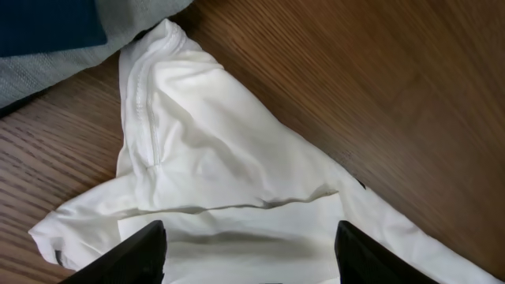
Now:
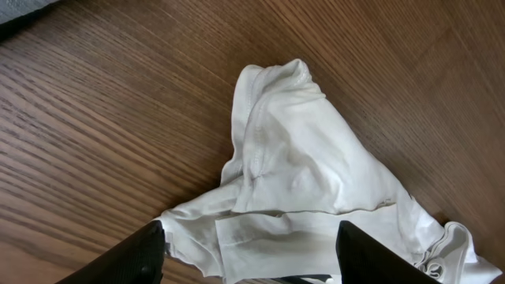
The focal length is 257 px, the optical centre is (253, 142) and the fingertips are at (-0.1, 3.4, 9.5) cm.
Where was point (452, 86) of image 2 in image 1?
[429, 123]
